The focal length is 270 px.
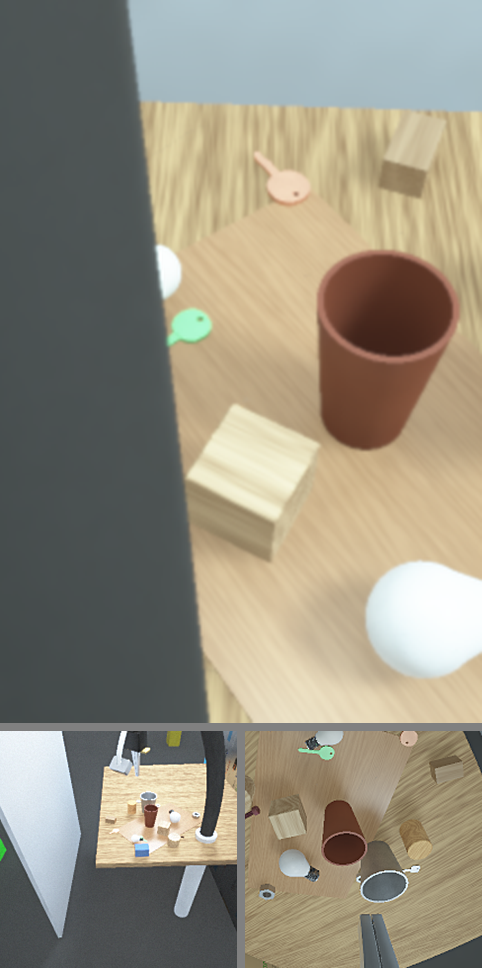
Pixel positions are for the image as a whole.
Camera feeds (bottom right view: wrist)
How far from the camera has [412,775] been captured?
0.424m

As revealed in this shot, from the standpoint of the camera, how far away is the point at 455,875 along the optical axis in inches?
24.22

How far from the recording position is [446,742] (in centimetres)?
39.2

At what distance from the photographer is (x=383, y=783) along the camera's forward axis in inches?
16.68

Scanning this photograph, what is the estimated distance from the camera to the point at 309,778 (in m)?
0.397
